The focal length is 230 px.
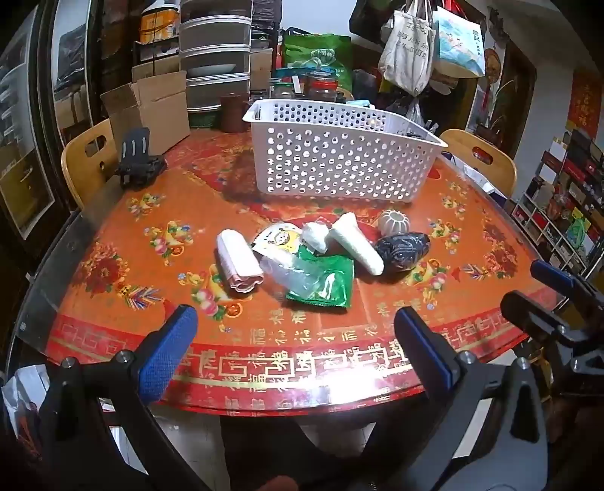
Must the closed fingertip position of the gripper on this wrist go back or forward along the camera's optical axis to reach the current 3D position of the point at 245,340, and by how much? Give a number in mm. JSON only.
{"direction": "forward", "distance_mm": 58}

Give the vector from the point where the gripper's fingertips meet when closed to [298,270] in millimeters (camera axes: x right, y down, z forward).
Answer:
(3, -5, 94)

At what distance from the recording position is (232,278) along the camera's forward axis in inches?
8.18

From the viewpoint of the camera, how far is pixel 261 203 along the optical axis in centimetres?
34.0

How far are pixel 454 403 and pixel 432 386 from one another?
0.77 inches

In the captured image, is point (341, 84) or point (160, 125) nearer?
point (160, 125)

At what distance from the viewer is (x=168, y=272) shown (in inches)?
9.19

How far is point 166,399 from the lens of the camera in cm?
13.6

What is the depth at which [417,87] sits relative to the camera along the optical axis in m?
0.748

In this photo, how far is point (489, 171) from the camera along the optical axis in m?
0.628

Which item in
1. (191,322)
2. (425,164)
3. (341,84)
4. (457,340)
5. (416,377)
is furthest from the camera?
(341,84)

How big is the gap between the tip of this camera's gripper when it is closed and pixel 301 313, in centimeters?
9.0

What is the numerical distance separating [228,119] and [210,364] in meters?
0.606

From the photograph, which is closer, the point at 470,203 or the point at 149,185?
the point at 149,185

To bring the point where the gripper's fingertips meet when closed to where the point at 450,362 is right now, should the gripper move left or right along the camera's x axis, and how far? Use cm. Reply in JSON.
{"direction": "right", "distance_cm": 5.6}

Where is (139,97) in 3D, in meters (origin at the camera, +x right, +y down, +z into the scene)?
(-0.320, -0.290, 0.326)

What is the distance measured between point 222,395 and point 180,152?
525 mm

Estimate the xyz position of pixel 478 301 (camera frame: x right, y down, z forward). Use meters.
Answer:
(0.234, 0.080, 0.223)

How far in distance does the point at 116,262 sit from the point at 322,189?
304 millimetres

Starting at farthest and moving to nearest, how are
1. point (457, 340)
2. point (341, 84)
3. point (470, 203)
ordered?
point (341, 84) → point (470, 203) → point (457, 340)

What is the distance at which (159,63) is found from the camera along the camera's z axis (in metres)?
0.721

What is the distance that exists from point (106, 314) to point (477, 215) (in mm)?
634

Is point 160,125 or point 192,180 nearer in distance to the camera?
point 192,180

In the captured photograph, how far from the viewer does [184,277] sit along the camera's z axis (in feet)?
0.760

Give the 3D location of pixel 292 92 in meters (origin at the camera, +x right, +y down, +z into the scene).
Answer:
(-0.009, -0.422, 0.572)

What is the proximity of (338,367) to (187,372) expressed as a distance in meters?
0.129

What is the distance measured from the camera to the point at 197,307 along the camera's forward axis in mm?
207
